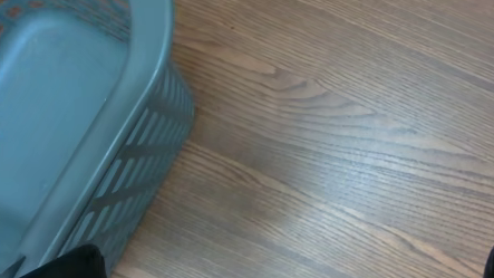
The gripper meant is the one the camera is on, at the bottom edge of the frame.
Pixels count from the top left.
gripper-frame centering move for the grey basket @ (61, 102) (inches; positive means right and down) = -11, 3
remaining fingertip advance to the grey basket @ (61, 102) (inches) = 13
